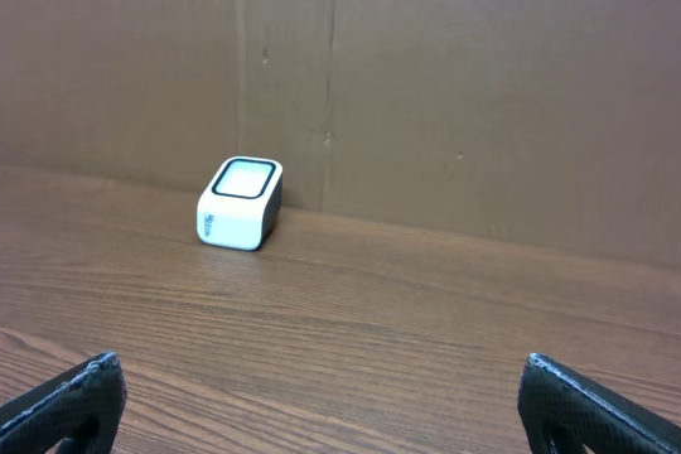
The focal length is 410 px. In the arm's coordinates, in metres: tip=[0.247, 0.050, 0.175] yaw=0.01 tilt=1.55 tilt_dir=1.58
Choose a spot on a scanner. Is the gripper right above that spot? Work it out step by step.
Scanner: pixel (240, 203)
Going straight down, the gripper lands: below the picture
Offset right in the picture ≈ -0.095 m
Offset up in the picture ≈ 0.412 m
Picture right, in the arm's axes = (cos(yaw), sin(yaw)) = (cos(0.01), sin(0.01)) = (1.000, 0.010)
Picture up, in the arm's axes = (-sin(yaw), cos(yaw)) = (-0.010, 1.000)
Move = offset right × picture right + offset up × picture up = -0.095 × (1.000, 0.010) + 0.412 × (-0.010, 1.000) = (-0.099, 0.411) m
Target = tip + move = (0.247, 0.050) + (-0.099, 0.411) = (0.148, 0.461) m
Length of the move = √((-0.099)² + 0.411²) = 0.423 m
Lined up (within 0.02 m)? 0.423 ≥ 0.02, so no
